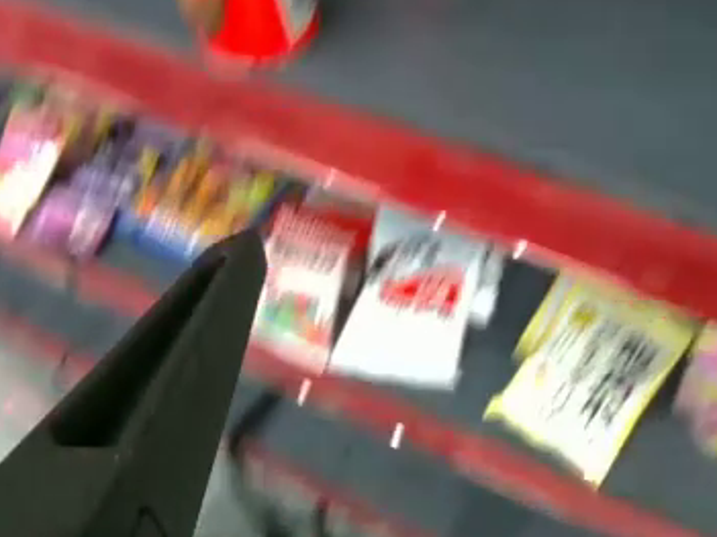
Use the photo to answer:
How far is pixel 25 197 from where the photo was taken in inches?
36.61

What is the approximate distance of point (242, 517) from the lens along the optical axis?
1160mm

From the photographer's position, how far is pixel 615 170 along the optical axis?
28.6cm

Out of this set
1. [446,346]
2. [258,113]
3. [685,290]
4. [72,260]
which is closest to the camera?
[685,290]

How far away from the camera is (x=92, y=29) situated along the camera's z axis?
405 millimetres

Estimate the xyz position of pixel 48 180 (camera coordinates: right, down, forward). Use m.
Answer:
(-0.389, -0.111, 0.936)

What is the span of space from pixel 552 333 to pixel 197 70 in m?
0.444

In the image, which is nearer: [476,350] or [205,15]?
[205,15]

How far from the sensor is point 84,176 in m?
0.929

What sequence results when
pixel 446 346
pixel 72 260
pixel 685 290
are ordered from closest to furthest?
pixel 685 290 → pixel 446 346 → pixel 72 260

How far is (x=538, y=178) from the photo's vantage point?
29.1cm

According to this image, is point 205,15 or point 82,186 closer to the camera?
point 205,15

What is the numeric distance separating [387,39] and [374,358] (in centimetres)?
40.7

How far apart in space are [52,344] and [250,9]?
1.141 m

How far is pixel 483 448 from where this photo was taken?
2.139 ft

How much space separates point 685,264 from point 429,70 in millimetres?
161

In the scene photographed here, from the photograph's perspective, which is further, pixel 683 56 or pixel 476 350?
pixel 476 350

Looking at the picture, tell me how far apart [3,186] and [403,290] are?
56.5 centimetres

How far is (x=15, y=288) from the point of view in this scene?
4.579ft

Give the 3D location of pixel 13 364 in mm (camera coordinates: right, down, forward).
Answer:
(-646, 186, 1402)

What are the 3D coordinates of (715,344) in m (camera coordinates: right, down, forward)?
(0.293, 0.063, 0.508)

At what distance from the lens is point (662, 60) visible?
32.5cm
